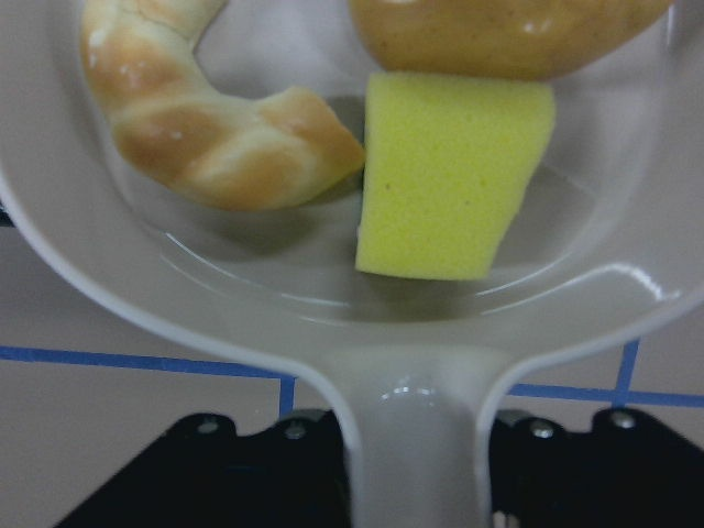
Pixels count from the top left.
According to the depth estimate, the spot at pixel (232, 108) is 15.0 centimeters from the camera.
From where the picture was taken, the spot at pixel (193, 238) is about 17.3 centimeters away.
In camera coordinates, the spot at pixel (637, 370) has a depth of 35.2 centimeters.
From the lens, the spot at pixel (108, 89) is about 14.7 centimeters away.
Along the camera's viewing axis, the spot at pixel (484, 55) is 14.5 centimeters out.
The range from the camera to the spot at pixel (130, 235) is 16.4 centimeters.
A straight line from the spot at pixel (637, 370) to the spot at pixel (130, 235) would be 33.3 centimeters long.
